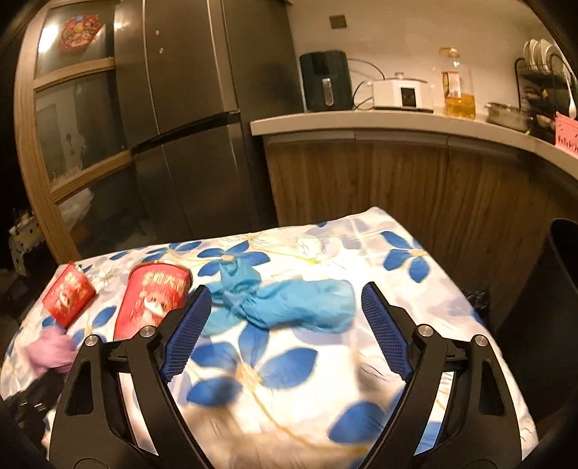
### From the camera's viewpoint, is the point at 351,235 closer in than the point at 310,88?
Yes

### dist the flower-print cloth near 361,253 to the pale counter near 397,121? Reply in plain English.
From the flower-print cloth near 361,253 to the pale counter near 397,121 it is 46.0cm.

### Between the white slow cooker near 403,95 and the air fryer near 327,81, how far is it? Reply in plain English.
As the crow flies, the air fryer near 327,81 to the white slow cooker near 403,95 is 31.5cm.

